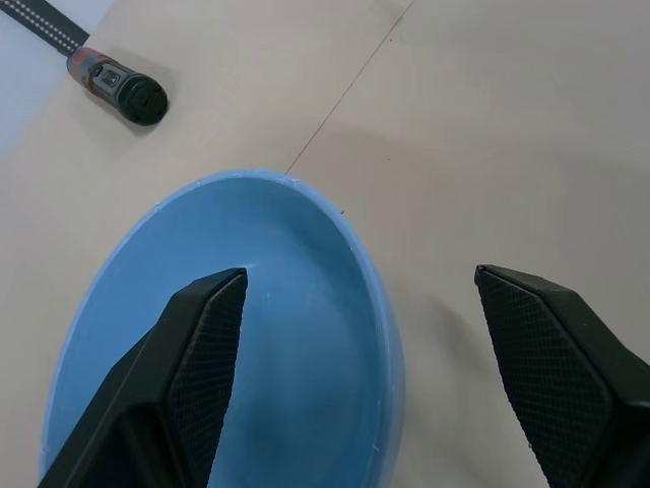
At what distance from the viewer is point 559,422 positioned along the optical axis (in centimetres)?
6.8

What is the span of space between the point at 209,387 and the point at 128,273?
0.391ft

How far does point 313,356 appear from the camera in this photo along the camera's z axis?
14.7cm

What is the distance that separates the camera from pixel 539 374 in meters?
0.07

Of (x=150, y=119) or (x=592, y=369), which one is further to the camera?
(x=150, y=119)

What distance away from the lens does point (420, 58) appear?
202 millimetres

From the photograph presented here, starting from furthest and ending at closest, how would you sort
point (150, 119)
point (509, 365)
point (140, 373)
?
point (150, 119) > point (509, 365) > point (140, 373)

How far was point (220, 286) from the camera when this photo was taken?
8.5cm

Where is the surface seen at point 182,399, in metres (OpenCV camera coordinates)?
(-0.022, 0.023, 0.061)

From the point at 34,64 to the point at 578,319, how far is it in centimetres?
82.2

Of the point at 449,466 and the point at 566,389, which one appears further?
the point at 449,466

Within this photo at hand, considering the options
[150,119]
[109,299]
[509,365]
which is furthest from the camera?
[150,119]

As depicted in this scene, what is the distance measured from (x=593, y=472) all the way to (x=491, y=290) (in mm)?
42

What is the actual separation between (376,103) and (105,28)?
470 mm

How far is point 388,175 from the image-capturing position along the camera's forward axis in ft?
0.60

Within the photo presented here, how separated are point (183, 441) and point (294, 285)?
102mm

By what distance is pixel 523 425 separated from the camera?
0.08 m

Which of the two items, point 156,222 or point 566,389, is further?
point 156,222

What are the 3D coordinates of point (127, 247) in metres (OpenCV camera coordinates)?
(-0.084, 0.001, 0.171)

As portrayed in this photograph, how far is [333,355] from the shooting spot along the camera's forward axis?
0.470 ft

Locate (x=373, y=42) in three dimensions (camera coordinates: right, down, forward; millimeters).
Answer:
(27, -114, 225)

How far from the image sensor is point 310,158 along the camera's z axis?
21.7 cm

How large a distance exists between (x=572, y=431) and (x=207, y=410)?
2.41 inches
